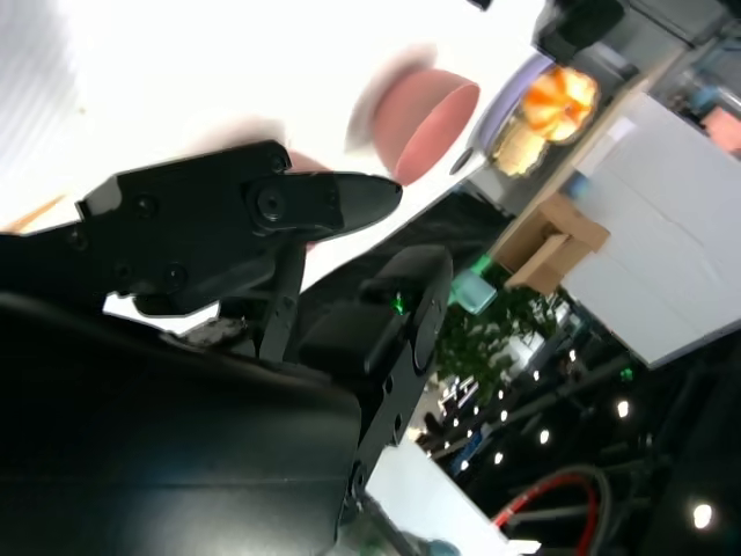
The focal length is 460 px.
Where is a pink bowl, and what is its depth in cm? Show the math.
Position in the image: (425, 110)
Edge pixels: (384, 163), (455, 74)
Apparent size = sqrt((455 - 384)**2 + (163 - 74)**2) = 114 px
True size ~ 9.5 cm
Distance = focal length * true size / apparent size = 460 * 9.5 / 114 = 38.3 cm
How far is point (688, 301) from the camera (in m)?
2.038
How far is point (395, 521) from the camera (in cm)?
183.2
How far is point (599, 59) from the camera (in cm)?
148.3
